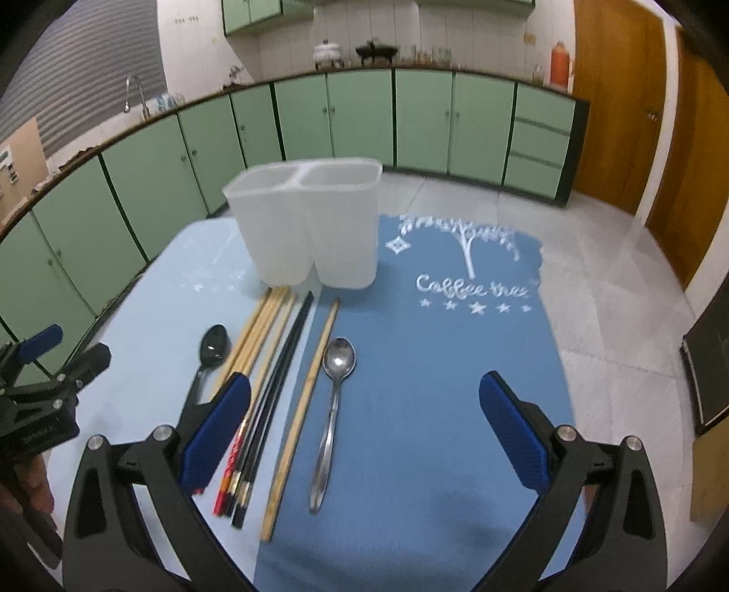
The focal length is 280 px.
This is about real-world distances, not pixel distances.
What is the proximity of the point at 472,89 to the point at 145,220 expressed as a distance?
1.927m

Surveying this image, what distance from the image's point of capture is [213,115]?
1.222m

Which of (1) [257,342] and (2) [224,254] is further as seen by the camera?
(2) [224,254]

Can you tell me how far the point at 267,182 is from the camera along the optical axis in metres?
0.272

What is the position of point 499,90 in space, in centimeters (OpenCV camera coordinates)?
(75.1, -116.6, 111.4)

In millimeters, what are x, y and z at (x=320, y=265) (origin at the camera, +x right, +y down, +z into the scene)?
(-48, -34, 290)

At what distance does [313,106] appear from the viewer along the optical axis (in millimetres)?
1599

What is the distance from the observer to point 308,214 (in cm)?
23.8

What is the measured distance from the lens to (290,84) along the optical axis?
150.9cm

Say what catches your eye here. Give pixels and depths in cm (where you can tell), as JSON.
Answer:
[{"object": "orange thermos", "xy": [559, 62]}, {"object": "mat", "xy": [447, 364], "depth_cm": 23.3}, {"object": "floor", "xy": [606, 291], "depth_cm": 94.9}, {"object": "spoon", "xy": [335, 387], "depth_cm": 21.7}, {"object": "sink tap", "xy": [145, 111]}, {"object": "pale chopsticks", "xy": [302, 396], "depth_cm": 21.3}]

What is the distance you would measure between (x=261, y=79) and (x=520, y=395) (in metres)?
3.019

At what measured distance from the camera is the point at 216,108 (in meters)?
1.216

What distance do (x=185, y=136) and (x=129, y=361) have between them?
1.472 meters

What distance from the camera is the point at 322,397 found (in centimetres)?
21.8

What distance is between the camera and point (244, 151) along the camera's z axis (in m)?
1.583

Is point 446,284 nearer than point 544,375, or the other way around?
point 544,375

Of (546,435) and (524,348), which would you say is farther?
(524,348)

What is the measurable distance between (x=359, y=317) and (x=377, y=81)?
172.8cm
